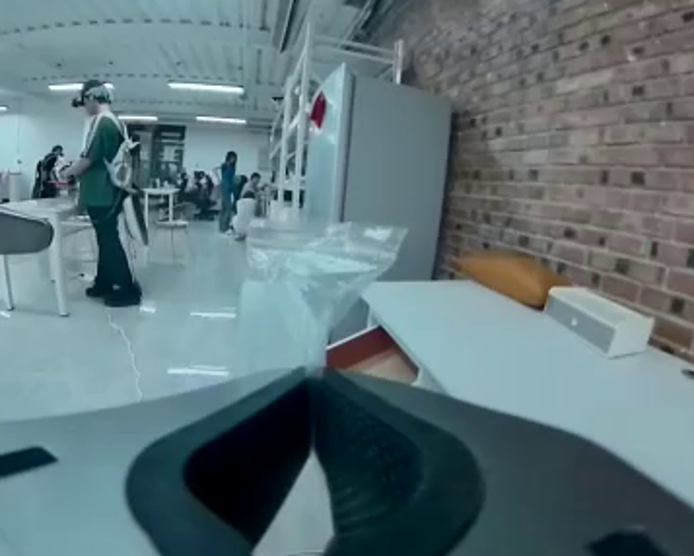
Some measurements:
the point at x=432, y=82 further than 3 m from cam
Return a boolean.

False

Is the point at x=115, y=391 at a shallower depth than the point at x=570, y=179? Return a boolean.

False

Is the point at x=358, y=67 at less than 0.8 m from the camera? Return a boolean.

False

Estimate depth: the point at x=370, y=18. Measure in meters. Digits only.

1.95

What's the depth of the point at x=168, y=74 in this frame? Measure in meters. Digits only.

3.38

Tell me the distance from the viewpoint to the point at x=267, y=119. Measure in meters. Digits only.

3.93

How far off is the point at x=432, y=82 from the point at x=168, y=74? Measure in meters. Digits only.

4.40

